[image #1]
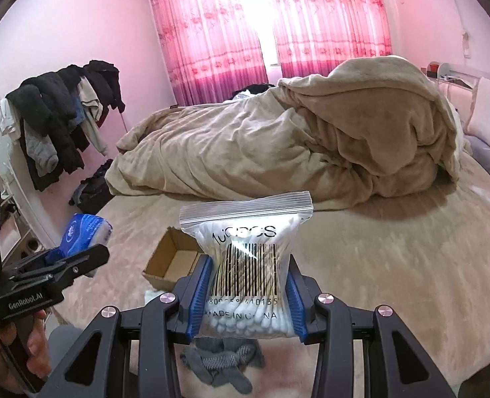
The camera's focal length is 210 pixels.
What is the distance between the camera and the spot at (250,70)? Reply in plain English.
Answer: Depth: 228.8 centimeters.
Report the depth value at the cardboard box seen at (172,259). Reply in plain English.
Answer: That's 41.3 centimeters.
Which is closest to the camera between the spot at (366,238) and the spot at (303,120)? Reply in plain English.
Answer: The closer one is the spot at (366,238).
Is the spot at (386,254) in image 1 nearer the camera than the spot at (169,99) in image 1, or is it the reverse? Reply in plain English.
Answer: The spot at (386,254) in image 1 sits closer.
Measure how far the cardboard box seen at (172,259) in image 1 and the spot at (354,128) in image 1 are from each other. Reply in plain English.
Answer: My estimate is 46.8 centimeters.
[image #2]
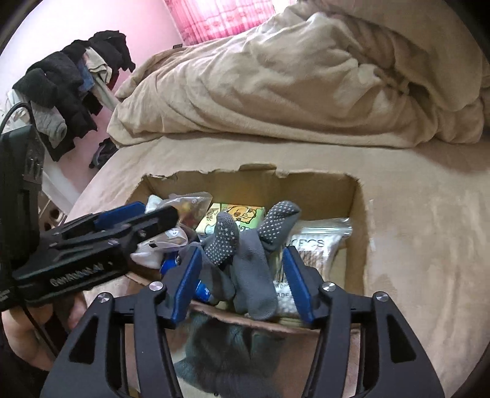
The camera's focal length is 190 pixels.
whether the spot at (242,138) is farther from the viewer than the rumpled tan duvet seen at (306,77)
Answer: Yes
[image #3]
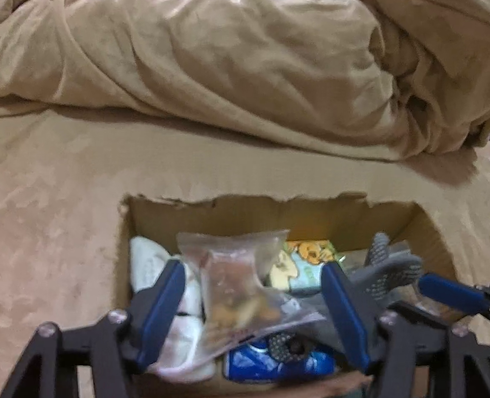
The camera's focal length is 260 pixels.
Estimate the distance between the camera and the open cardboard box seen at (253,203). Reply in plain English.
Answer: I'd say 17.0 centimeters.
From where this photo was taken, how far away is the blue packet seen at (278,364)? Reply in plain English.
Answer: It's roughly 13.7 centimeters from the lens.
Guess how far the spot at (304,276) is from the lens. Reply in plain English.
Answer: 17.2 centimeters or so.
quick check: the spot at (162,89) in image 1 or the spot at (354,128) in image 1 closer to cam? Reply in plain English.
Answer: Looks like the spot at (354,128) in image 1.
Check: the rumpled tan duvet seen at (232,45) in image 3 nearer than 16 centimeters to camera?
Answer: No
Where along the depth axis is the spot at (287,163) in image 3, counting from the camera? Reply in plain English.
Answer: Roughly 31.5 centimeters.
